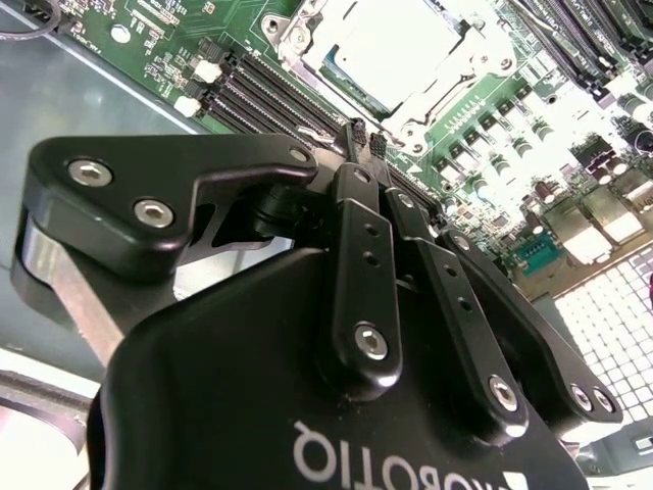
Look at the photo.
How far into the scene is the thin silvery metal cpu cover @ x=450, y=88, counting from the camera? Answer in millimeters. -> roughly 189 mm
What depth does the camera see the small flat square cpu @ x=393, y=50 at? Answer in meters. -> roughly 0.177 m
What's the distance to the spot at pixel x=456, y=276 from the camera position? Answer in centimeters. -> roughly 10.4 cm
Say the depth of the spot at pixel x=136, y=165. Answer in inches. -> roughly 3.3 in
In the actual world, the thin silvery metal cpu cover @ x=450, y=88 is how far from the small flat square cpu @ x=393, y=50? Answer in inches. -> roughly 1.3 in
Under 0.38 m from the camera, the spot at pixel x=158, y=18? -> yes
